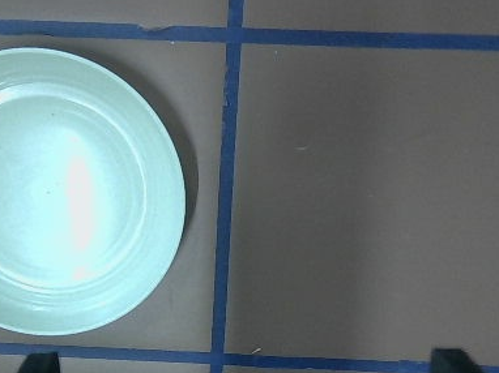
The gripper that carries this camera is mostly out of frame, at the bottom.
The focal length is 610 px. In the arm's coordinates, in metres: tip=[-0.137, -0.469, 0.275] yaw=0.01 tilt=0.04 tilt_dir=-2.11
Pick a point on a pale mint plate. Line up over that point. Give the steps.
Pale mint plate: pixel (39, 179)
Spot straight below the gripper: (234, 177)
Offset right in the image: about -0.134 m
Offset up in the image: about 0.001 m
Image right, in the arm's axes = (cos(yaw), sin(yaw)) = (cos(0.01), sin(0.01)) = (1.000, 0.010)
Image up, in the arm's axes = (-sin(yaw), cos(yaw)) = (-0.010, 1.000)
Move = offset right * image right + offset up * image up = -0.134 * (1.000, 0.010) + 0.001 * (-0.010, 1.000) = (-0.134, 0.000) m
Target = tip + move = (-0.137, -0.469) + (-0.134, 0.000) = (-0.271, -0.469) m
Distance to move = sqrt((-0.134)^2 + 0.000^2) = 0.134 m
Lined up before the move (within 0.02 m)? 0.134 >= 0.02, so no
